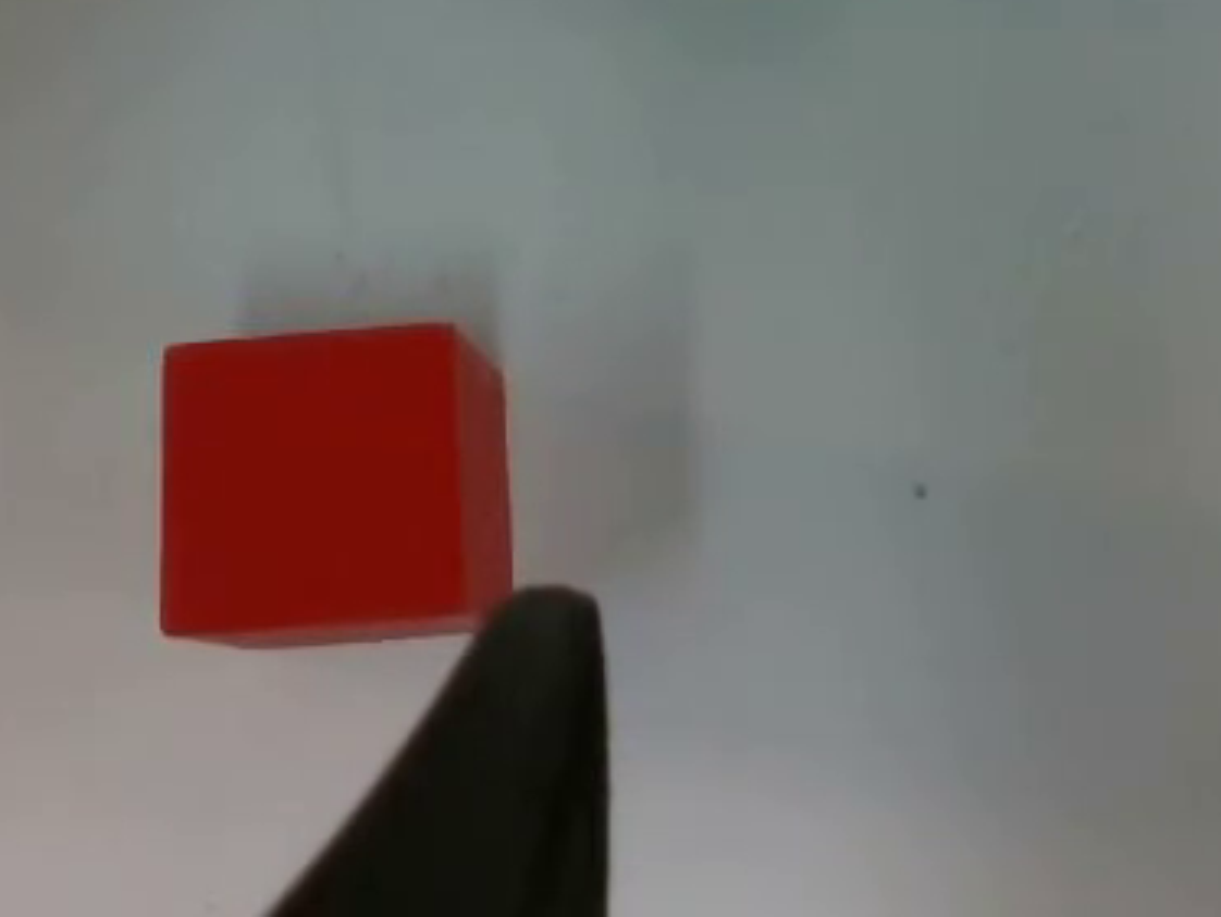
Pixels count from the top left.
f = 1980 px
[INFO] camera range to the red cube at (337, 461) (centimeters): 32
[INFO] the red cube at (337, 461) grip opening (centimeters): 6
